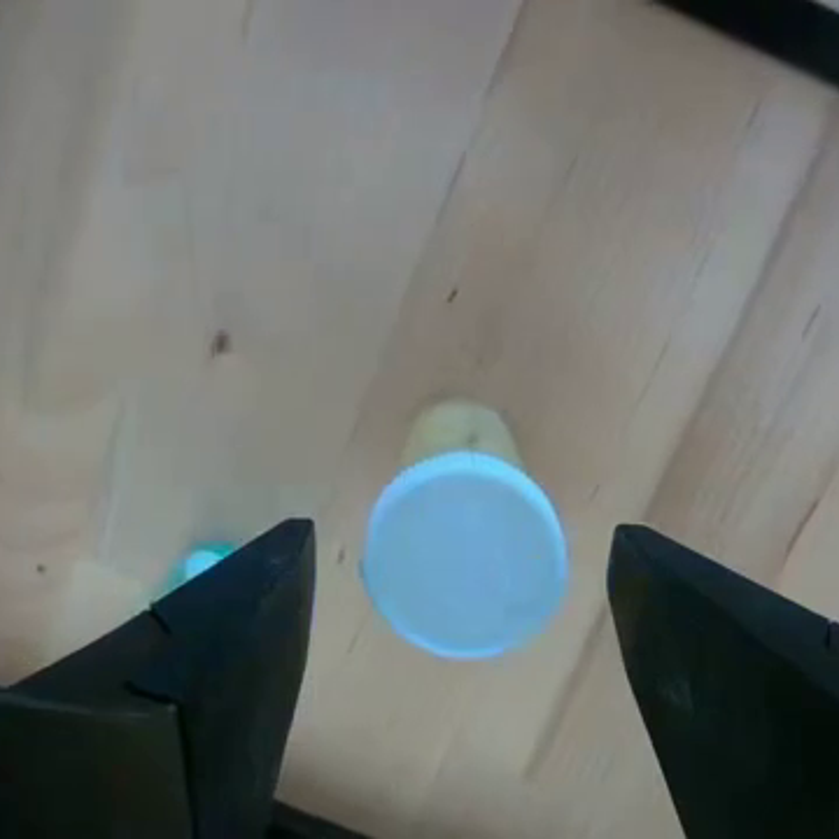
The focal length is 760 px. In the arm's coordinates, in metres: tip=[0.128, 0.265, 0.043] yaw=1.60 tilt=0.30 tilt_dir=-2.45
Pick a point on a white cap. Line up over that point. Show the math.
White cap: at (467, 548)
Spot straight below the gripper: (467, 559)
Error right in the image ~ 0.002 m
Error up in the image ~ 0.008 m
Image right, in the arm's axes = (cos(yaw), sin(yaw)) = (cos(1.60), sin(1.60)) = (-0.029, 1.000)
Image up, in the arm's axes = (-sin(yaw), cos(yaw)) = (-1.000, -0.029)
Move = error right * image right + error up * image up = 0.002 * (-0.029, 1.000) + 0.008 * (-1.000, -0.029) = (-0.008, 0.002) m
Goal = tip + move = (0.128, 0.265) + (-0.008, 0.002) = (0.120, 0.267) m
Length of the move = sqrt((-0.008)**2 + 0.002**2) = 0.008 m
Lined up to begin with (within 0.02 m)? 0.008 < 0.02, so yes
